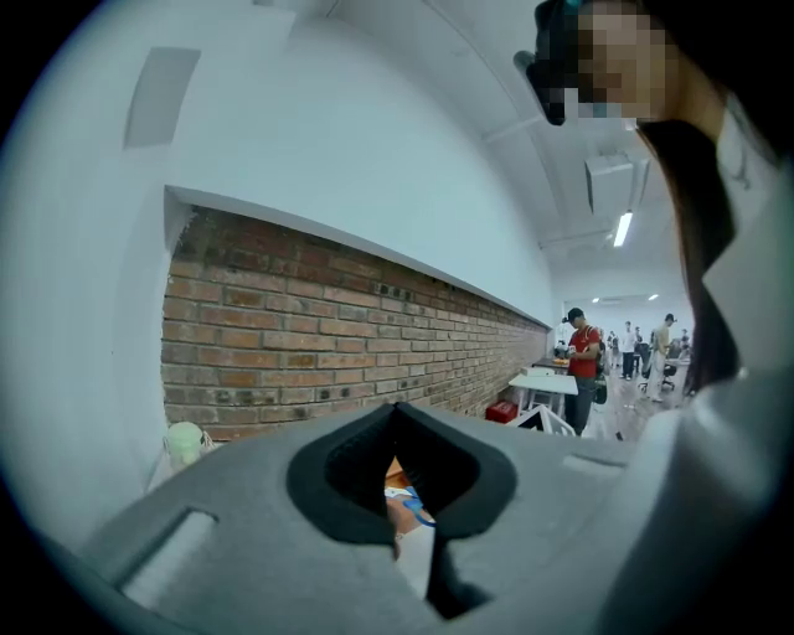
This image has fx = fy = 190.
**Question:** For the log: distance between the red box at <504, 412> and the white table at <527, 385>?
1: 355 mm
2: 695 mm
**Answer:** 1

